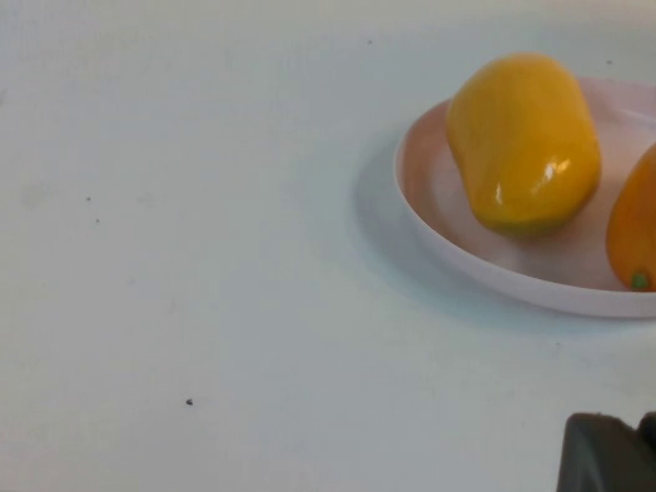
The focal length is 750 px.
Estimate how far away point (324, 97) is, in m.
0.45
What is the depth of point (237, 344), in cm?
30.4
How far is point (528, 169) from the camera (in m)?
0.29
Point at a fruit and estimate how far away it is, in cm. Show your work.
Pixel: (518, 122)
Edges: (458, 167), (592, 122)
Apparent size = sqrt((592 - 458)**2 + (167 - 122)**2) = 141 px
Physical size ~ 5.6 cm
Depth = focal length * physical size / apparent size = 750 * 5.6 / 141 = 29.8 cm
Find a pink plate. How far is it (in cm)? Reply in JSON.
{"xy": [560, 272], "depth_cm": 32.2}
